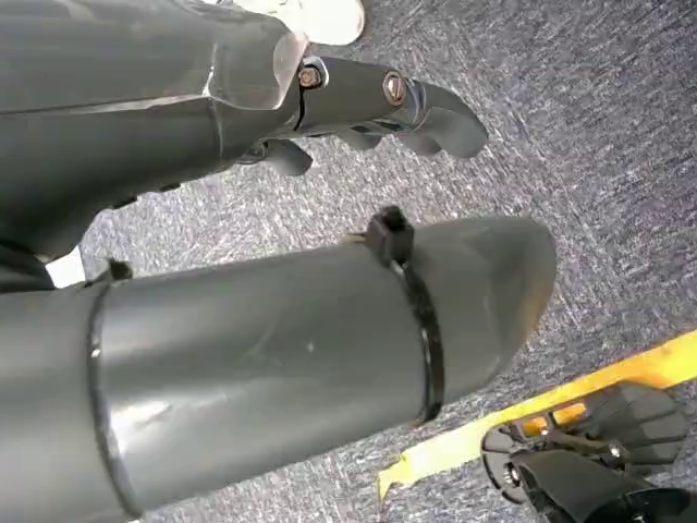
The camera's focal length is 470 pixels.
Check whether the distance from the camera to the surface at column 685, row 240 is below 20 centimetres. no
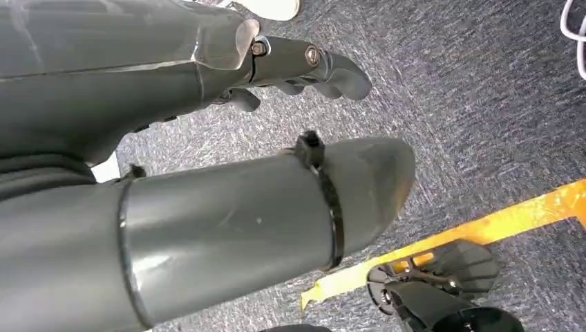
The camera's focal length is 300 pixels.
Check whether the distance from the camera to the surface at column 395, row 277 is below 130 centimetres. yes
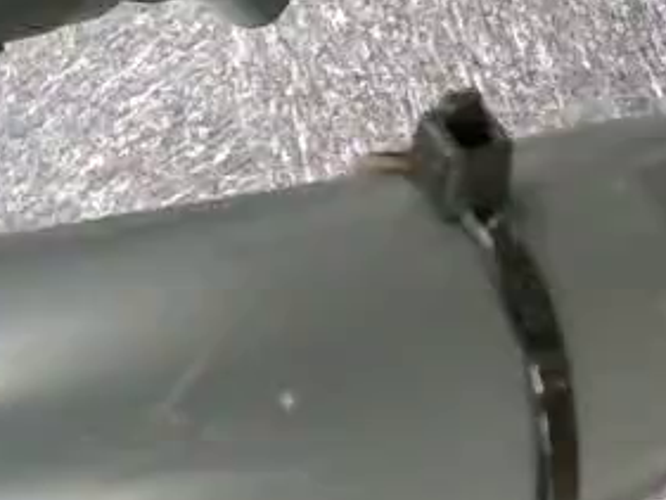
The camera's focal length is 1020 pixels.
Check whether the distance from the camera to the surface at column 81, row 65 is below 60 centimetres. no
